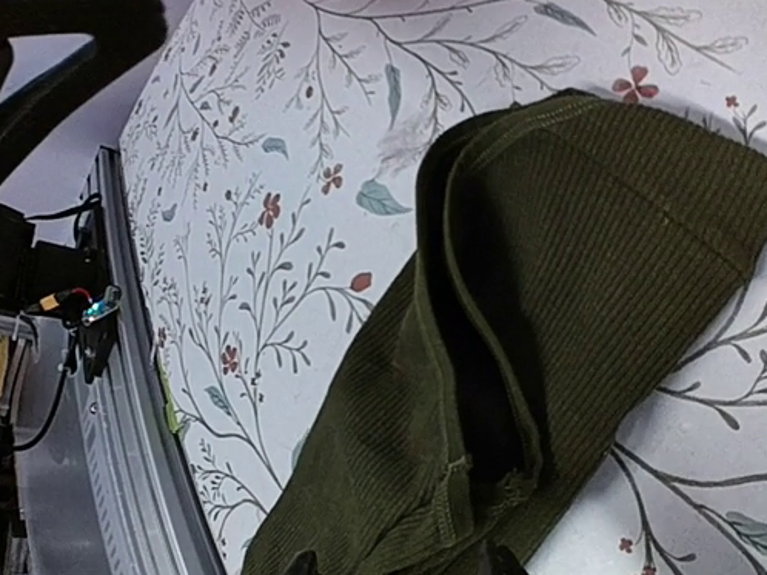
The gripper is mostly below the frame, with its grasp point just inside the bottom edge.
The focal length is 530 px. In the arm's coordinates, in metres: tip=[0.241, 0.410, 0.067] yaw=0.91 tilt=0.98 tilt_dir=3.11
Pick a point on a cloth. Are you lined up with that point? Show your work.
Cloth: at (589, 227)
Spot straight below the gripper: (517, 536)
Gap right in the picture ≈ 0.030 m
Gap up in the picture ≈ 0.075 m
Picture right, in the arm's axes = (cos(yaw), sin(yaw)) = (cos(0.91), sin(0.91)) = (0.614, 0.790)
Picture up, in the arm's axes = (-sin(yaw), cos(yaw)) = (-0.790, 0.614)
Move = gap right × picture right + gap up × picture up = 0.030 × (0.614, 0.790) + 0.075 × (-0.790, 0.614) = (-0.041, 0.070) m
Goal = tip + move = (0.241, 0.410) + (-0.041, 0.070) = (0.200, 0.480) m
Length of the move = √((-0.041)² + 0.070²) = 0.081 m
Lined up (within 0.02 m)? 0.081 ≥ 0.02, so no
